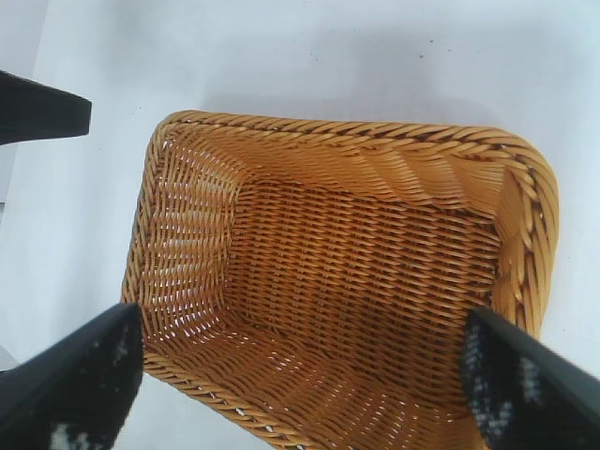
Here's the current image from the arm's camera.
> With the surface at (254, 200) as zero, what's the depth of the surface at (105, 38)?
The surface at (105, 38) is farther by 7 in.
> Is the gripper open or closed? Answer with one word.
Open
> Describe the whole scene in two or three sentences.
An empty, woven brown wicker basket sits on a plain white surface, seen from above. Two blurry dark gripper fingers reach in from the lower corners, and a black object with a blunt end juts in from the left edge.
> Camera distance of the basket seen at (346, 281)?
The camera is 13 in from the basket seen at (346, 281).
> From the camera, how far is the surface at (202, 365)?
Estimated at 13 in.
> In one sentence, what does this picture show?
The picture shows a gripper's view down into an empty wicker basket on a white surface.
